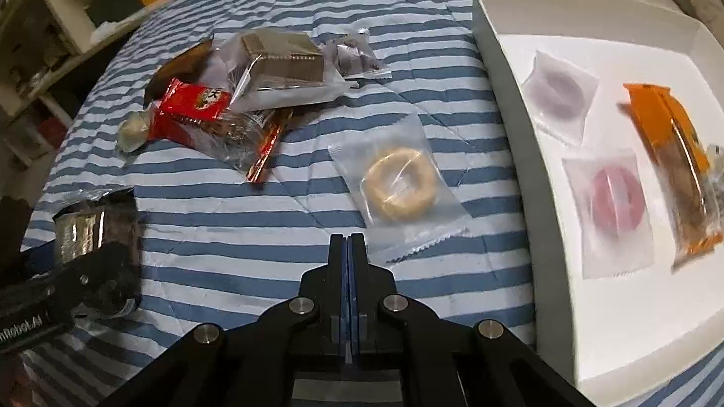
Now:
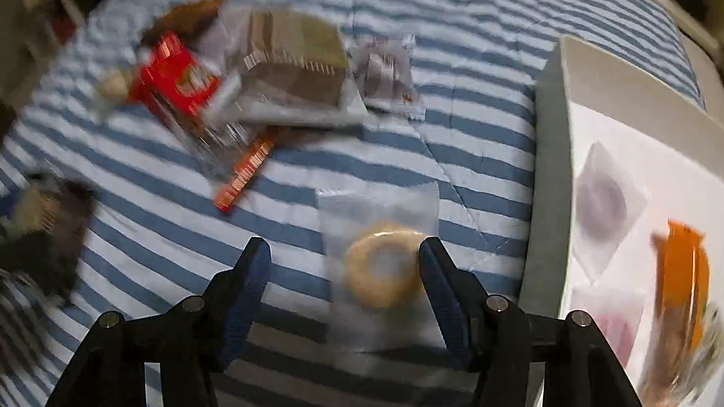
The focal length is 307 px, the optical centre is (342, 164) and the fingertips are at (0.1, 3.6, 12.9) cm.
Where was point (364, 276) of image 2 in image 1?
[384, 192]
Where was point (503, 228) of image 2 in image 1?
[482, 133]
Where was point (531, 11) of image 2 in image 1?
out of view
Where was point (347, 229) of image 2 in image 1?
[359, 166]
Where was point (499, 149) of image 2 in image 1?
[457, 81]
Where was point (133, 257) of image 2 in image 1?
[183, 253]
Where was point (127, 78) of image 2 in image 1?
[145, 118]
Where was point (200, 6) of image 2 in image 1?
[193, 50]
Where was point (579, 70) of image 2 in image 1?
[495, 2]
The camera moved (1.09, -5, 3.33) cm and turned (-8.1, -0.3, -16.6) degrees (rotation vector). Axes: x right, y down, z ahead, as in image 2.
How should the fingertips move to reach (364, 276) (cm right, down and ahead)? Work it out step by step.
Match in image 1: (384, 192)
Lens distortion: small
Without the rotation = (384, 192) rotated by (8.1, 0.3, 16.6) degrees = (382, 160)
Disparity in y = 160 - 276 = -116 px
Pixels from centre = 160 - 164 = -4 px
Depth = (focal length · move down - pixels from centre · move ahead) / disparity = (307 · (-5) - (-4) · 3.33) / (-116) = (-1535 - (-13.32)) / (-116) = -1521.68 / (-116) = 13.1 cm
Right of the camera ≈ 1.0 cm
Down from the camera ≈ 5.1 cm
From the fingertips = (right, down, depth) - fingertips = (1.0, 5.1, 13.1) - (0.1, 3.6, 12.9) = (0.9, 1.5, 0.2) cm
If I closed now, would that point be between the fingertips? maybe
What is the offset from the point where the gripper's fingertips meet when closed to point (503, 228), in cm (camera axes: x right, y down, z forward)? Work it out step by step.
Match in image 1: (482, 133)
Lens distortion: too large to triangulate
Depth ≈ 13.6 cm
Right of the camera ≈ 8.1 cm
Down from the camera ≈ 3.2 cm
From the fingertips = (right, down, depth) - fingertips = (8.1, 3.2, 13.6) - (0.1, 3.6, 12.9) = (8.0, -0.4, 0.7) cm
If I closed now, would that point be between the fingertips? no
